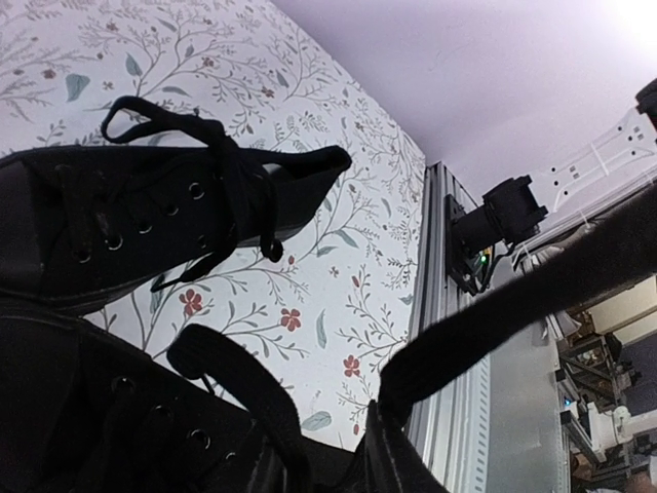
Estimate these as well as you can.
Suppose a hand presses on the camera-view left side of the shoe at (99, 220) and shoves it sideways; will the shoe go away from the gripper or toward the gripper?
Toward the gripper
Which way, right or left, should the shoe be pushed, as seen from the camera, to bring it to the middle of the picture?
Right
